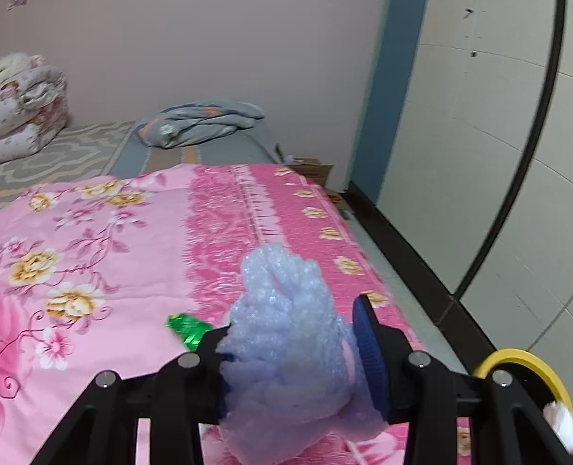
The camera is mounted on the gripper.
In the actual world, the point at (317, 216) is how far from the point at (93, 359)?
50 centimetres
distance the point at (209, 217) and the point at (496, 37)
115 centimetres
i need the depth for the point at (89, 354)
27 centimetres
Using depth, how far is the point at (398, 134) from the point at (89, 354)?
151 centimetres
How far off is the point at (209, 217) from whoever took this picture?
55 centimetres
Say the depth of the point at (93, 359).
26 centimetres
